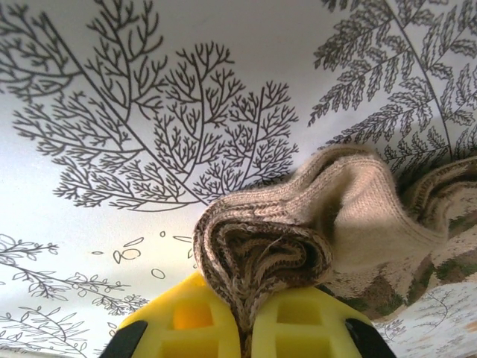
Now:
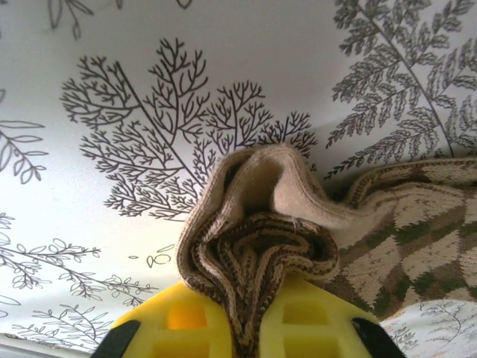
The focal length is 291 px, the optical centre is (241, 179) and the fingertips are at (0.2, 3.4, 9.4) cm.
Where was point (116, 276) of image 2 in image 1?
[80, 274]
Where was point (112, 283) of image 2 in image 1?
[77, 282]
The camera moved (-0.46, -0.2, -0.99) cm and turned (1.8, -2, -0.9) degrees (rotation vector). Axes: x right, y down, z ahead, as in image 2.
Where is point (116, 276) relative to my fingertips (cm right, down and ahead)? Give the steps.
In image 1: (80, 274)
Lens distortion: small
Without the rotation = (80, 274) rotated by (-1.8, 2, 0.9) degrees = (90, 280)
Shift in x = 90 - 116 = -26 px
Pixels from centre = 90 - 241 = -151 px
Depth = (focal length * move right - pixels from centre * move ahead) / shift = (291 * (-0.46) - (-151) * (-0.99)) / (-26) = (-133.86 - 149.49) / (-26) = -283.35 / (-26) = 10.9 cm
Right of the camera = (x - centre x) * depth / focal length = (116 - 241) * 10.9 / 291 = -4.7 cm
Down from the camera = (y - centre y) * depth / focal length = (276 - 179) * 10.9 / 291 = 3.6 cm
Offset = (right, down, depth) - fingertips = (-4.7, 3.6, 10.9) - (0.2, 3.4, 9.4) = (-4.9, 0.2, 1.5) cm
Between the fingers? maybe
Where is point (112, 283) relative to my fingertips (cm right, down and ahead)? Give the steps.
In image 1: (77, 282)
Lens distortion: small
Without the rotation = (77, 282) rotated by (-1.8, 2, 0.9) degrees = (87, 288)
Shift in x = 87 - 112 = -25 px
Pixels from centre = 87 - 241 = -154 px
Depth = (focal length * move right - pixels from centre * move ahead) / shift = (291 * (-0.46) - (-154) * (-0.99)) / (-25) = (-133.86 - 152.46) / (-25) = -286.32 / (-25) = 11.5 cm
Right of the camera = (x - centre x) * depth / focal length = (112 - 241) * 11.5 / 291 = -5.1 cm
Down from the camera = (y - centre y) * depth / focal length = (283 - 179) * 11.5 / 291 = 4.1 cm
Offset = (right, down, depth) - fingertips = (-5.1, 4.1, 11.5) - (0.2, 3.4, 9.4) = (-5.3, 0.7, 2.1) cm
Between the fingers? no
